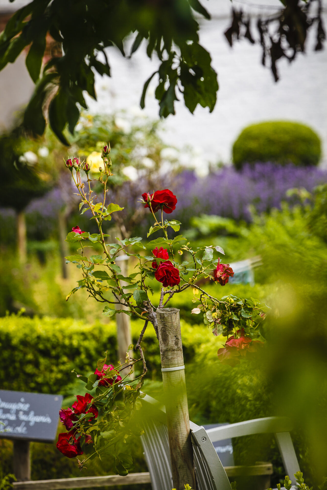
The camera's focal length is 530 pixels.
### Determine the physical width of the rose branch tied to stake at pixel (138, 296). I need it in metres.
The true width of the rose branch tied to stake at pixel (138, 296) is 0.54 metres.

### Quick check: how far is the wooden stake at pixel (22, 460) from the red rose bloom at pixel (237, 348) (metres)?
The 3D distance between the wooden stake at pixel (22, 460) and the red rose bloom at pixel (237, 348) comes to 1.29 metres.

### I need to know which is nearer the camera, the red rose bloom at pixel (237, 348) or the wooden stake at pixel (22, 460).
In the comparison between the red rose bloom at pixel (237, 348) and the wooden stake at pixel (22, 460), the closer to the camera is the red rose bloom.

